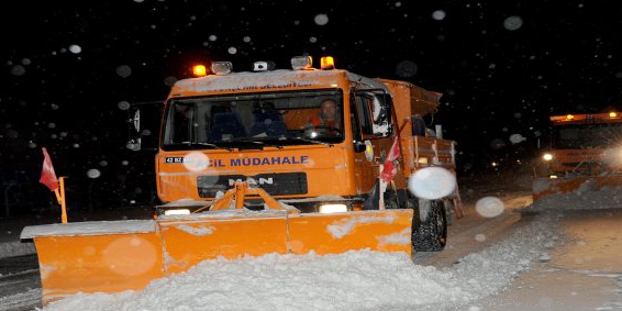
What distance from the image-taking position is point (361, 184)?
30.2 ft

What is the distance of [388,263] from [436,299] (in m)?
0.73

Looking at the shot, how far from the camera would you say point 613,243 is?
11.7m

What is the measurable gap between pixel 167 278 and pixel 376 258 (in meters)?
2.00

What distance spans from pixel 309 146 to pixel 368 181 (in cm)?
96

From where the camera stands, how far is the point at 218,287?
7.28 meters

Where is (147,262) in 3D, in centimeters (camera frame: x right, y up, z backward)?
(-162, -106, -828)

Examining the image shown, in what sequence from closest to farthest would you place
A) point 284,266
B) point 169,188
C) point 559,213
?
point 284,266 → point 169,188 → point 559,213

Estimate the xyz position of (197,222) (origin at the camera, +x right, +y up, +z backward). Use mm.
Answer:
(-1103, -650, -8103)

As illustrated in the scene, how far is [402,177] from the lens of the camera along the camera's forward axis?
11245mm

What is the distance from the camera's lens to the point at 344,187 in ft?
29.2

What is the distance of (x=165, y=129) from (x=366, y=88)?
235cm

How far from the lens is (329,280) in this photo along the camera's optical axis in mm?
7517

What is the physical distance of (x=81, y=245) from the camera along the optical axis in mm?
8231

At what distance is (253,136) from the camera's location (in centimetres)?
937

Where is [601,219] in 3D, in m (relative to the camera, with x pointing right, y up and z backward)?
(5.60, -1.23, -16.18)

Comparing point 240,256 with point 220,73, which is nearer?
point 240,256

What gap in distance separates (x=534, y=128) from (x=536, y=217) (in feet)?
170

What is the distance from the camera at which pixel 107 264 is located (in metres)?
8.24

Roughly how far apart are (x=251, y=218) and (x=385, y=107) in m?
2.44

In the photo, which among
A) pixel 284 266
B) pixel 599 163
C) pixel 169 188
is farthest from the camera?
pixel 599 163

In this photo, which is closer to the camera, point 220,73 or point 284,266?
point 284,266

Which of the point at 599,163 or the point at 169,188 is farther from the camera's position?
the point at 599,163
